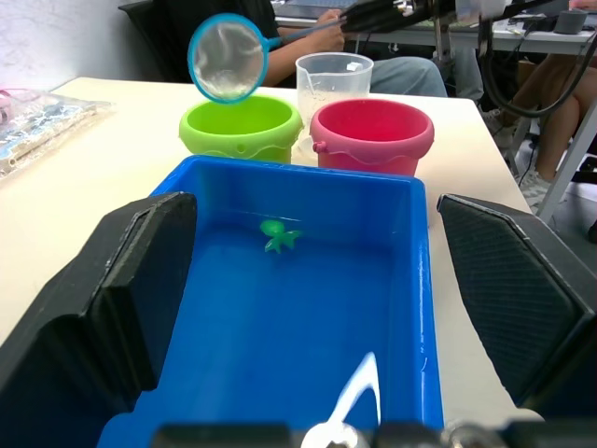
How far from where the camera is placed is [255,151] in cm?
30.9

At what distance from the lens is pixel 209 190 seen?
0.314 meters

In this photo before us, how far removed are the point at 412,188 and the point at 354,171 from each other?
4.6 centimetres

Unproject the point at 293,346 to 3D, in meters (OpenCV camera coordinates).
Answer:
(-0.002, 0.080, 0.239)

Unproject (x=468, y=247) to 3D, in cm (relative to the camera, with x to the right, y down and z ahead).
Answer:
(4.1, 0.6, 8.5)

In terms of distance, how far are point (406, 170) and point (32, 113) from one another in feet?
1.833

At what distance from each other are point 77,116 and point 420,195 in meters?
0.542

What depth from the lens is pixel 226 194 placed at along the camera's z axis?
1.027ft

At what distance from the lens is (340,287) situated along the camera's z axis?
27.7 centimetres

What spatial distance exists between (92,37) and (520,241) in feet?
3.094

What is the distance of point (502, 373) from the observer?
0.073m

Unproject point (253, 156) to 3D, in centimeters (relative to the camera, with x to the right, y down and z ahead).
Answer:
(-3.6, -5.7, 31.0)

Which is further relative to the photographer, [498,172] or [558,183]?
[558,183]

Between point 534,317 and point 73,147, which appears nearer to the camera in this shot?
point 534,317

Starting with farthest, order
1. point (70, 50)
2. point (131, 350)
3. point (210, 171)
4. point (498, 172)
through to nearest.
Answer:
1. point (70, 50)
2. point (498, 172)
3. point (210, 171)
4. point (131, 350)

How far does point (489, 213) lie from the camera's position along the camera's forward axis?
77 millimetres

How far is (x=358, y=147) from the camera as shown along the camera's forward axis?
0.991 feet

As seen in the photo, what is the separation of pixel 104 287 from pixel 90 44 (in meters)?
0.911

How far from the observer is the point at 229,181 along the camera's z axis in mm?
306

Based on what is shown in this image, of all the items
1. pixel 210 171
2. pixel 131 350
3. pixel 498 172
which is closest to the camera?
pixel 131 350

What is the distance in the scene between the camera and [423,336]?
0.165m

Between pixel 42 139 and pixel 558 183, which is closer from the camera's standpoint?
pixel 42 139

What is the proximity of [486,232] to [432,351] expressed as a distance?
9.7 cm
